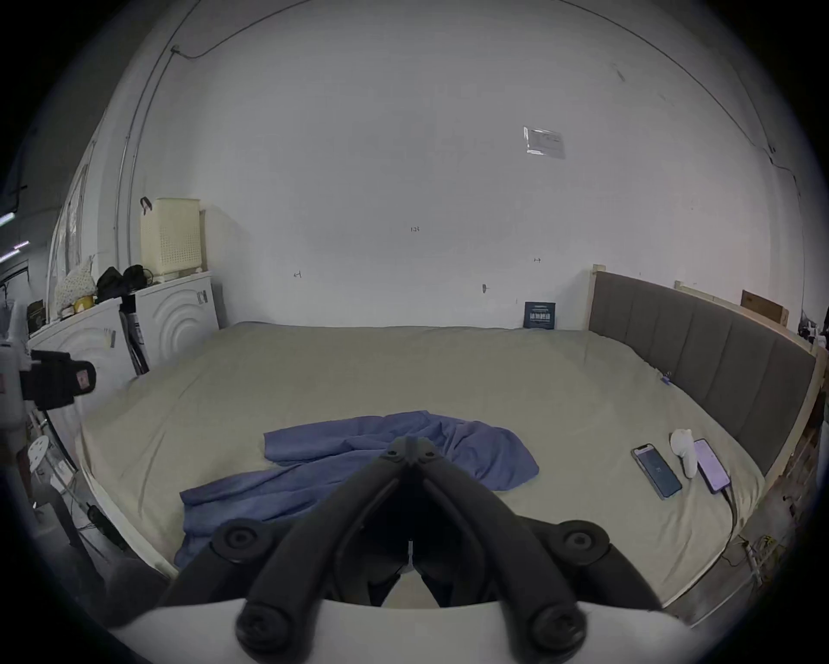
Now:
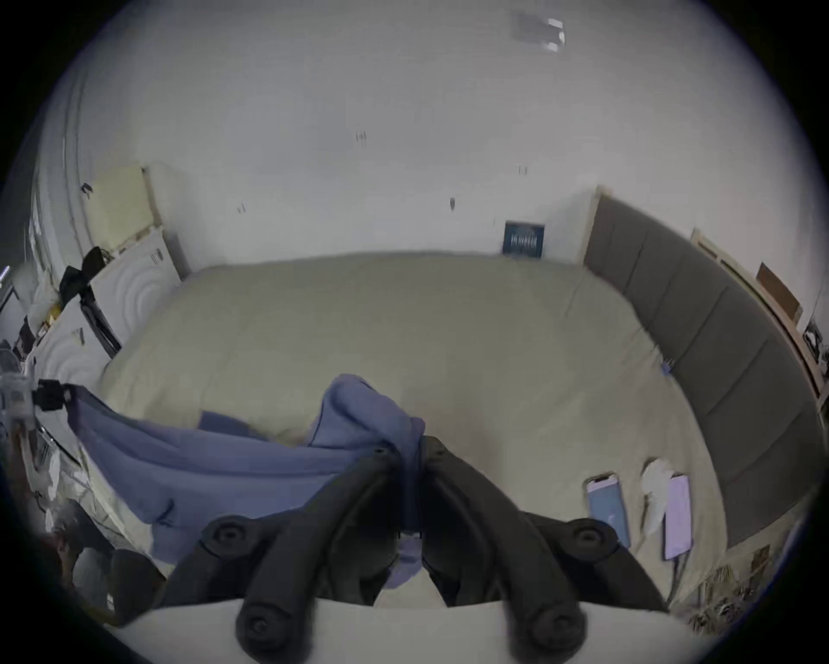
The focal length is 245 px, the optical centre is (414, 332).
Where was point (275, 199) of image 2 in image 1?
[331, 271]
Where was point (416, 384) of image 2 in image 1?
[491, 407]
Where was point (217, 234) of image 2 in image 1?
[265, 294]
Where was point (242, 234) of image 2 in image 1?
[291, 298]
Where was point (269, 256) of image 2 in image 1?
[315, 322]
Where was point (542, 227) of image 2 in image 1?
[553, 304]
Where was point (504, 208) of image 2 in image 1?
[523, 291]
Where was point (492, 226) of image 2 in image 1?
[514, 306]
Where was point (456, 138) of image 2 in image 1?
[486, 234]
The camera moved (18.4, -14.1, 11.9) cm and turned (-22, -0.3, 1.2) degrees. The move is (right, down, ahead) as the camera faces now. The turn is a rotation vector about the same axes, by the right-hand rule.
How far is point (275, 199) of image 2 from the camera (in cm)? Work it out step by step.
Match in image 1: (331, 271)
Lens distortion: too large to triangulate
Estimated depth ≈ 87.4 cm
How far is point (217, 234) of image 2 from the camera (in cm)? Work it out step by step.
Match in image 1: (265, 294)
Lens distortion: too large to triangulate
Estimated depth ≈ 97.5 cm
